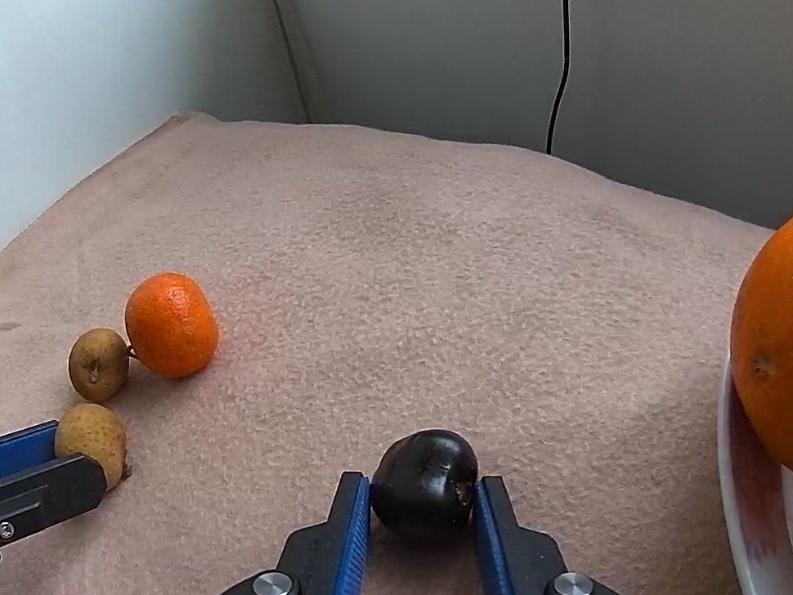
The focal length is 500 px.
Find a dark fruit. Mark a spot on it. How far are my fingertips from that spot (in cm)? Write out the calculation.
Where the fingertips would meet: at (419, 501), depth: about 12.9 cm
Dark fruit: at (423, 482), depth: about 11.2 cm
Ahead = object depth - fingertip depth = 11.2 - 12.9 = -1.7 cm
Right of the fingertips: about 0.1 cm
Down from the fingertips: about -0.9 cm
Total distance = sqrt(ahead^2 + right^2 + down^2) = sqrt((-1.7)^2 + 0.1^2 + (-0.9)^2) = 1.9 cm
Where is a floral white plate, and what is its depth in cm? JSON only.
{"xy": [790, 526], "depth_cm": 9.3}
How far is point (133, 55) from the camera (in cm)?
28.1
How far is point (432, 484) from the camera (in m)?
0.111
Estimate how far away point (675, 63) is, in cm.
25.2
